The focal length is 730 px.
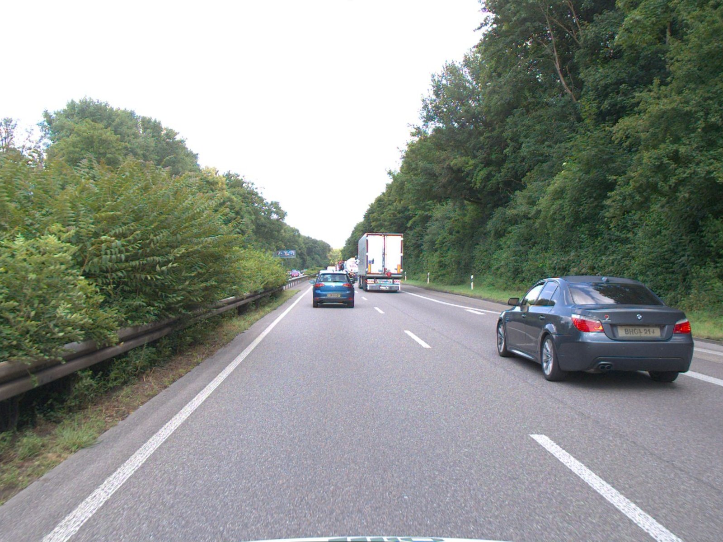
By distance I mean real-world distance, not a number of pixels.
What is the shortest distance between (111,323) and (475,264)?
168 ft

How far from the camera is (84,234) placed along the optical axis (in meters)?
8.42

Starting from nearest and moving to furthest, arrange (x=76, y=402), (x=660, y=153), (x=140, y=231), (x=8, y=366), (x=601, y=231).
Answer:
(x=8, y=366) < (x=76, y=402) < (x=140, y=231) < (x=660, y=153) < (x=601, y=231)

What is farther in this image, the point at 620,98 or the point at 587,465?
the point at 620,98

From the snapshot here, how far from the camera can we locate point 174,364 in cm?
1145

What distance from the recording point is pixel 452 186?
184 feet

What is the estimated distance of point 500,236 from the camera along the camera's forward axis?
51.4 m

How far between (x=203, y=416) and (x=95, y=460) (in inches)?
72.4

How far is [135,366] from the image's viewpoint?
9577mm

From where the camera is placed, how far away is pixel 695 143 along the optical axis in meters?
20.1

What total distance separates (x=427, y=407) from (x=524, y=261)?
119ft

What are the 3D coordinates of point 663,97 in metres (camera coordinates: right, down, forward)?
(9.13, -5.00, 22.25)

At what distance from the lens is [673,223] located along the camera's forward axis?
25052 mm

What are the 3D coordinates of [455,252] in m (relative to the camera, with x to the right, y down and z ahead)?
(8.24, -1.53, 64.22)

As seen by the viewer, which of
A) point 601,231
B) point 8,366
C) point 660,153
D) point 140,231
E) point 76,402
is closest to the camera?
point 8,366

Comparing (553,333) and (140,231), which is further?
(553,333)

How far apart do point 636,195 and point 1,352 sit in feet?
65.0

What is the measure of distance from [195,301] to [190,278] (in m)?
0.71

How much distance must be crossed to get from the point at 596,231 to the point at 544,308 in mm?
22163

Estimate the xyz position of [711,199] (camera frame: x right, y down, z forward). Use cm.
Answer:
(1111, -216, 2341)

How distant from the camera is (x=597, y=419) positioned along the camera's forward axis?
303 inches

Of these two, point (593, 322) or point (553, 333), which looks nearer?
point (593, 322)

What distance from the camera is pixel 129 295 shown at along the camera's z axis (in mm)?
9797
